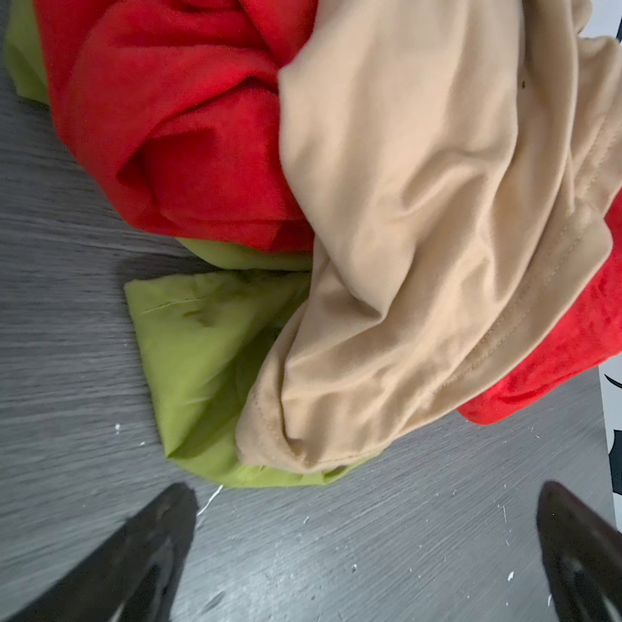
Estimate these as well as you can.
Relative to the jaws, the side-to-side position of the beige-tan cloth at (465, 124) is 4.4cm right.
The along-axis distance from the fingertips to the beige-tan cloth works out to 9.2cm.
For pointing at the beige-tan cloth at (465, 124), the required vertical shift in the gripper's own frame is up.
